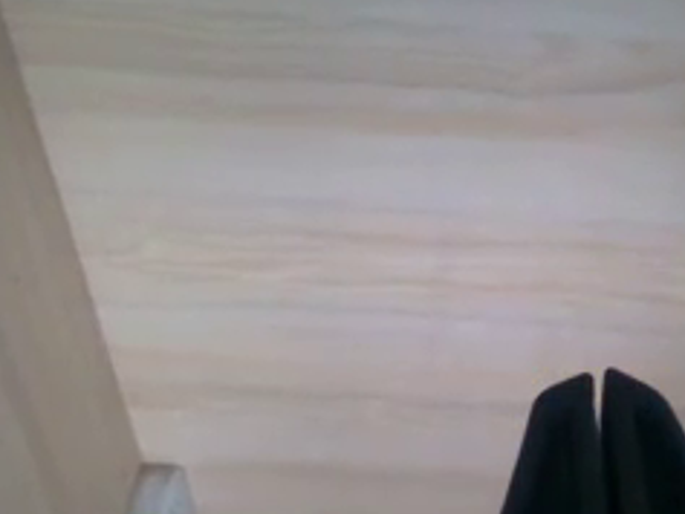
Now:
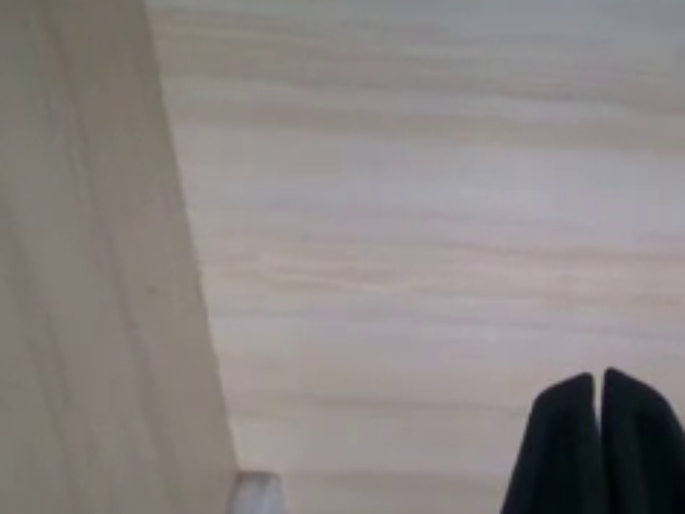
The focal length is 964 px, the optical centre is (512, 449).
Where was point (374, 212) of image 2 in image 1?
[246, 202]
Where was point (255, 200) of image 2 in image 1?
[126, 192]
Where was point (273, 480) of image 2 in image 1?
[177, 472]
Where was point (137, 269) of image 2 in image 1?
out of view
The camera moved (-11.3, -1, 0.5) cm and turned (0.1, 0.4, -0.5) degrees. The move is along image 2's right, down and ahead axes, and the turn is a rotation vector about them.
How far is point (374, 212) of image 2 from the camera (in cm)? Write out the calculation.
Match in image 1: (246, 202)
Lens distortion: small
Corrected for the turn = (246, 202) rotated by (-0.1, -0.4, 0.5) degrees = (241, 201)
Shift in x = 241 - 374 = -133 px
Pixels from centre = 241 - 512 = -271 px
Depth = (focal length * move right - pixels from centre * move ahead) / shift = (964 * (-11.3) - (-271) * 0.5) / (-133) = (-10893.2 - (-135.5)) / (-133) = -10757.7 / (-133) = 80.9 cm
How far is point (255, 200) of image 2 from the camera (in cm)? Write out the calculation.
Match in image 1: (126, 192)
Lens distortion: small
Corrected for the turn = (126, 192) rotated by (-0.1, -0.4, 0.5) degrees = (121, 190)
Shift in x = 121 - 255 = -134 px
Pixels from centre = 121 - 512 = -391 px
Depth = (focal length * move right - pixels from centre * move ahead) / shift = (964 * (-11.3) - (-391) * 0.5) / (-134) = (-10893.2 - (-195.5)) / (-134) = -10697.7 / (-134) = 79.8 cm
